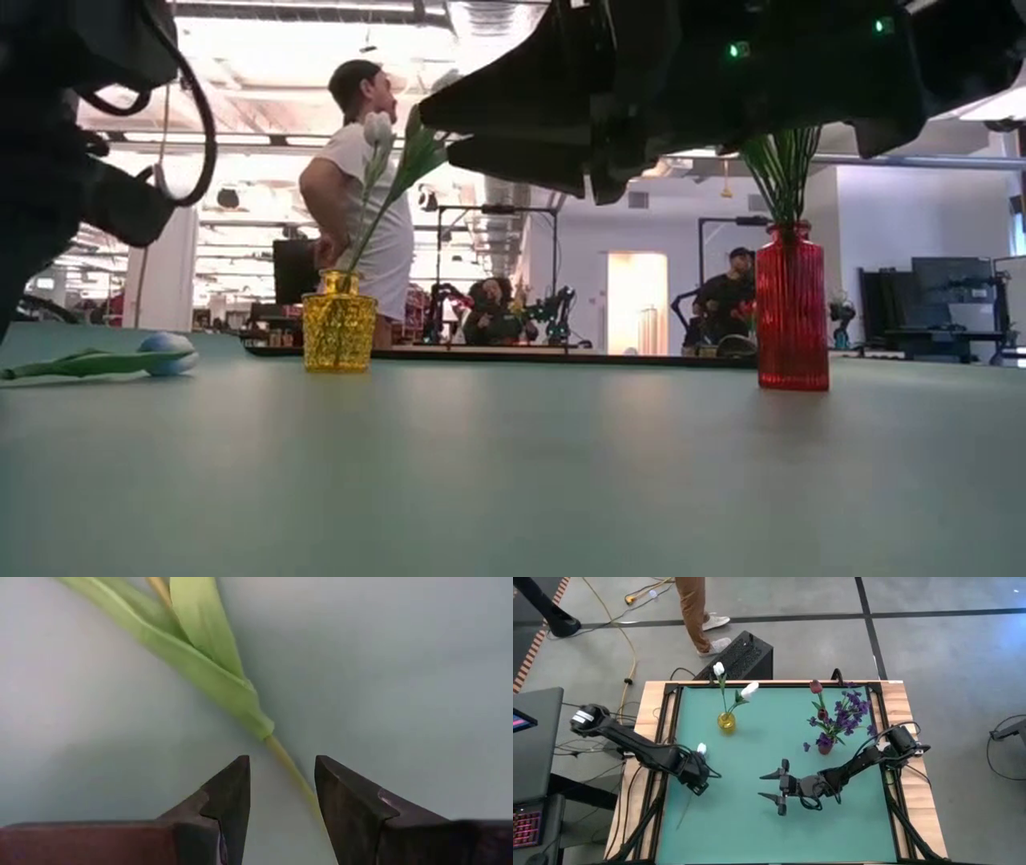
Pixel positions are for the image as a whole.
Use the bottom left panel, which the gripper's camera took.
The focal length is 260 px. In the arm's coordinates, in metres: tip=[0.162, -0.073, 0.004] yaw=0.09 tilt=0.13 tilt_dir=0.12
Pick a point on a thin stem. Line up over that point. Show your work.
Thin stem: at (289, 768)
Going straight down, the gripper lands at: (281, 764)
Offset right in the picture ≈ 0.004 m
Offset up in the picture ≈ -0.002 m
Picture right, in the arm's axes = (cos(yaw), sin(yaw)) = (cos(0.09), sin(0.09)) = (0.996, 0.090)
Picture up, in the arm's axes = (-sin(yaw), cos(yaw)) = (-0.090, 0.996)
Move = offset right × picture right + offset up × picture up = 0.004 × (0.996, 0.090) + (-0.002) × (-0.090, 0.996) = (0.004, -0.002) m
Target = tip + move = (0.162, -0.073) + (0.004, -0.002) = (0.166, -0.075) m
Distance to move = √(0.004² + (-0.002)²) = 0.004 m
Lined up before moving (within 0.02 m)? 0.004 < 0.02, so yes
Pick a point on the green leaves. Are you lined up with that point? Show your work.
Green leaves: at (200, 664)
Going straight down, the gripper lands at: (281, 764)
Offset right in the picture ≈ -0.030 m
Offset up in the picture ≈ 0.043 m
Picture right, in the arm's axes = (cos(yaw), sin(yaw)) = (cos(0.09), sin(0.09)) = (0.996, 0.090)
Picture up, in the arm's axes = (-sin(yaw), cos(yaw)) = (-0.090, 0.996)
Move = offset right × picture right + offset up × picture up = -0.030 × (0.996, 0.090) + 0.043 × (-0.090, 0.996) = (-0.034, 0.040) m
Target = tip + move = (0.162, -0.073) + (-0.034, 0.040) = (0.128, -0.033) m
Distance to move = √((-0.034)² + 0.040²) = 0.052 m
Lined up (within 0.02 m)? 0.052 ≥ 0.02, so no
